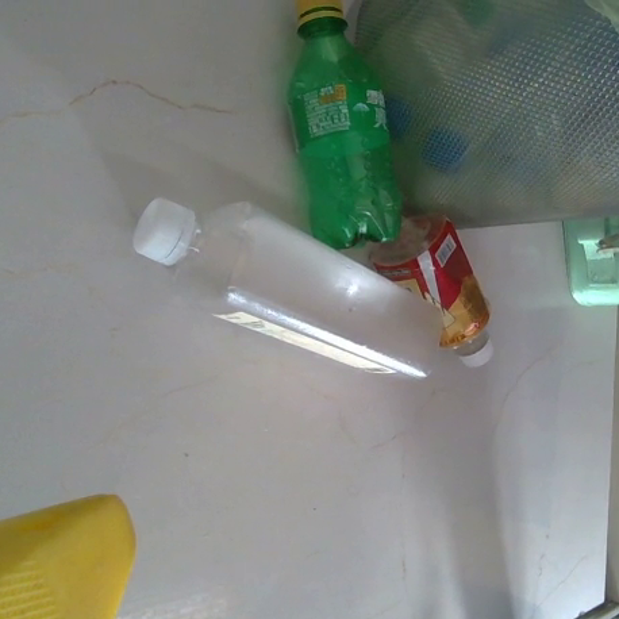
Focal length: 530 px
hmm, the green bottle... left of my hand or right?
Answer:
Left
What's the distance between the gripper's fingertips and the white cap at [165, 230]? No need to be exact. Write numbers in words.
Answer:
Eight inches
how far ahead of the gripper tips is the green bottle along its axis
No need to be exact. Write numbers in words.
Answer:
Eleven inches
